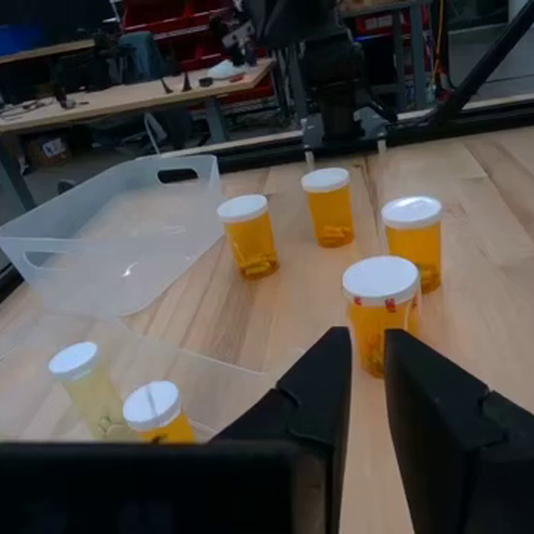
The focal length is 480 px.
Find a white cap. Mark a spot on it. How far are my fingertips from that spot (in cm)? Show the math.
Where the fingertips would meet: at (376, 356), depth ≈ 11.0 cm
White cap: at (411, 212), depth ≈ 35.9 cm
Ahead = object depth - fingertip depth = 35.9 - 11.0 = 24.9 cm
Right of the fingertips ≈ 5.0 cm
Down from the fingertips ≈ -6.3 cm
Distance = √(ahead² + right² + down²) = √(24.9² + 5.0² + (-6.3)²) = 26.2 cm
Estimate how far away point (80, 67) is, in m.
3.119
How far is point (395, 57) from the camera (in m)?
3.339
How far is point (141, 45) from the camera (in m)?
3.135
